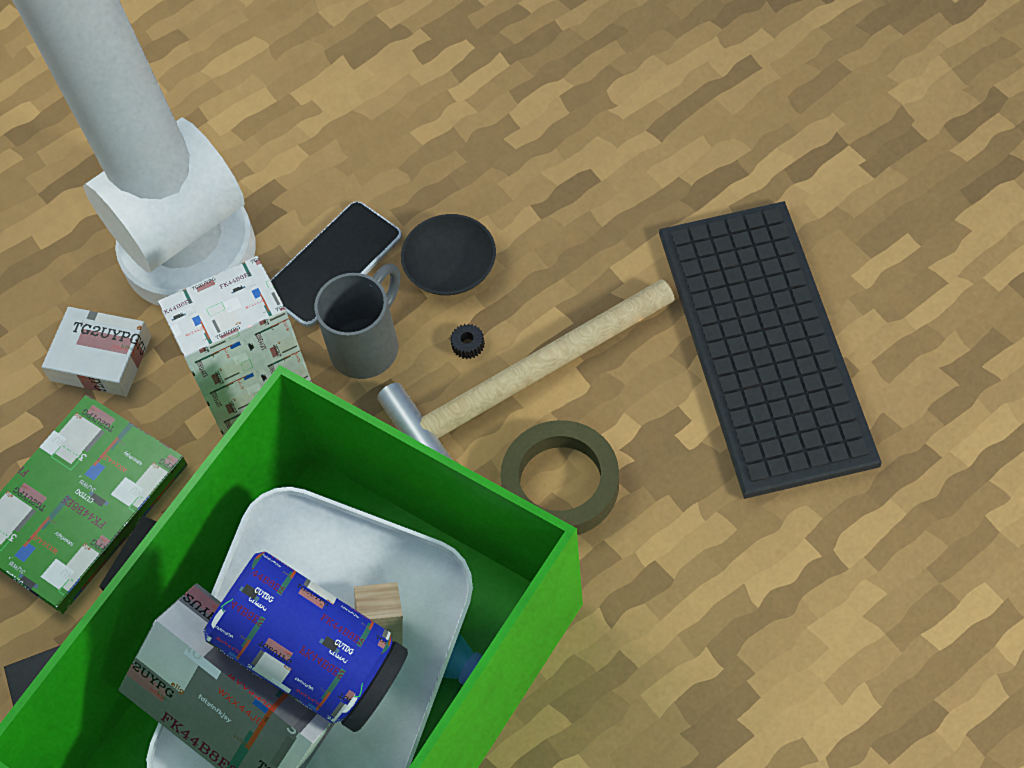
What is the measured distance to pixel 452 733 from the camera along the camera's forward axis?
4.215ft

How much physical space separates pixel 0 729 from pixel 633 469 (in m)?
0.602

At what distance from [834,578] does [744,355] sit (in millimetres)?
232

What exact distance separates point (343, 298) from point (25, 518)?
36.1 centimetres

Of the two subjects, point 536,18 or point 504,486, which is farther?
point 536,18

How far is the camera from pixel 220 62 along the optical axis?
5.931ft

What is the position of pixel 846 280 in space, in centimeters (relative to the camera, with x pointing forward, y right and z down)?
(162.2, 32.9, -10.2)

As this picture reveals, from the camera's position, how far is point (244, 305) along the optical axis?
4.786 feet

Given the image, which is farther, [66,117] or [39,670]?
[66,117]

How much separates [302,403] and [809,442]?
466 mm

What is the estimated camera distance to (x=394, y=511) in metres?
1.532

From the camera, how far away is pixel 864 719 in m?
1.412

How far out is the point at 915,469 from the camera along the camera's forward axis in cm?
152.0

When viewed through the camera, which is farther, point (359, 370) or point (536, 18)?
point (536, 18)

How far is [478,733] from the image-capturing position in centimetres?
135.9

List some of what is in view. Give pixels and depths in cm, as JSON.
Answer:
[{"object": "box", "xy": [233, 337], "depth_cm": 145.0}, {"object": "jar", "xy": [306, 642], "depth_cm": 125.0}]

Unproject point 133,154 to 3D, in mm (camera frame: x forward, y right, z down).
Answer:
(1494, -343, -208)

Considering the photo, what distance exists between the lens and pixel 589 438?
5.023ft
